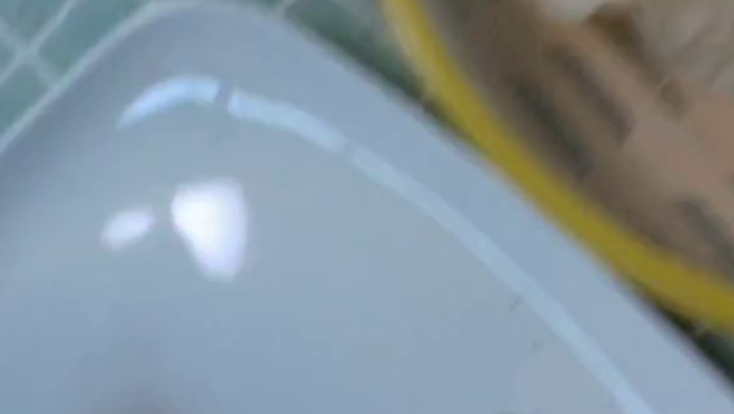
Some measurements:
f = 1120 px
Input: Depth reading at the basket located at <530, 173> in m? Return JSON.
Output: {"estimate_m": 0.228}
Input: How far apart, point to point, are the plate located at <307, 311> and the basket located at <530, 173> in m? Return JSON.
Output: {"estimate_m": 0.092}
Input: How far away does the point at <596, 366> sit from the point where this was shot in m? Return JSON.
Output: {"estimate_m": 0.279}
Input: Give me the range from the camera to the plate located at <307, 311>. Answer in m. Return JSON.
Output: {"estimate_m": 0.299}
Input: Do you think the point at <642, 372> or the point at <524, 159> is closer to the camera? Return JSON.
Output: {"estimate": "point at <524, 159>"}
